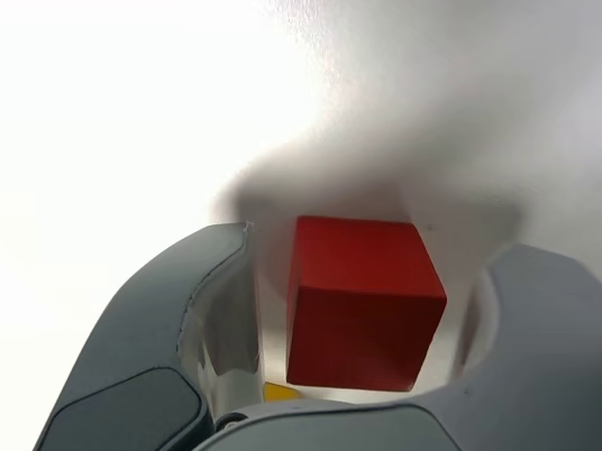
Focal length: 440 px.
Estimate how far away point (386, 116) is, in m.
0.129
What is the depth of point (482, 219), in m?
0.146
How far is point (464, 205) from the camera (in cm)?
14.3
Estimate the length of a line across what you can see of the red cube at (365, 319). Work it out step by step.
Real size ≈ 5.4 cm
Endpoints: (361, 387), (372, 221)
Size in pixels = √((372 − 361)² + (387 − 221)²) = 166 px
